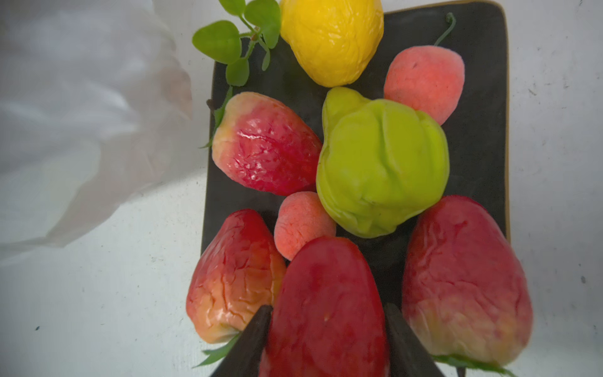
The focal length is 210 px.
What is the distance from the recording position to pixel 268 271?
0.12 metres

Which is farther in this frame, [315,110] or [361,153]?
[315,110]

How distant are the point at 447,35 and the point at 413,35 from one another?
0.02 metres

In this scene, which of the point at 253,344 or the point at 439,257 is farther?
the point at 439,257

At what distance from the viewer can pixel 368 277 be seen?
87 mm

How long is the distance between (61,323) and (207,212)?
0.21 meters

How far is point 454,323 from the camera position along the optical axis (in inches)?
3.40

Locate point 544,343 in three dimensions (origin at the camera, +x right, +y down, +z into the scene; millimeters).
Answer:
(133, 82, 119)

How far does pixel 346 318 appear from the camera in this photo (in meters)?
0.07

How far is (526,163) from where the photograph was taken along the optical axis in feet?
0.43

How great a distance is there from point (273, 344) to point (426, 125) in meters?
0.10

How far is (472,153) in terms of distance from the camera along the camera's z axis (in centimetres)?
12.8

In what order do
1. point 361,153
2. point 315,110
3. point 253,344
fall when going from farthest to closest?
1. point 315,110
2. point 361,153
3. point 253,344

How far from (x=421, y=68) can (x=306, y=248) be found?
0.10m

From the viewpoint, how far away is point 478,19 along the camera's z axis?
5.28 inches

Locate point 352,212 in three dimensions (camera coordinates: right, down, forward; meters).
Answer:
(0.020, 0.011, 0.100)

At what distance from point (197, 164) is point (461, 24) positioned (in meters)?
0.22

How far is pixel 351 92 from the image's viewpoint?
0.13 meters

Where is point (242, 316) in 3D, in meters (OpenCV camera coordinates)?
(-0.034, 0.060, 0.106)

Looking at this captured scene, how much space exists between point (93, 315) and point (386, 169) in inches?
11.95

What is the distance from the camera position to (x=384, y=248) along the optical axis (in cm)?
14.1

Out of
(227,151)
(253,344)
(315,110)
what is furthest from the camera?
(315,110)

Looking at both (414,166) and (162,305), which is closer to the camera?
(414,166)
